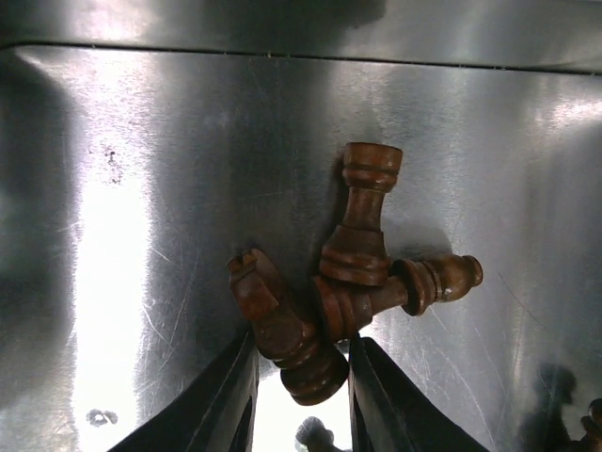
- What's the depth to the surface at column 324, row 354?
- 8.9cm.
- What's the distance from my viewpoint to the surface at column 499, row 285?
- The camera is 10.6cm from the surface at column 499, row 285.
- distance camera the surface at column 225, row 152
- 9.1cm from the camera.
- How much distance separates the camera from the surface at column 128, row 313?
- Around 9.4cm.
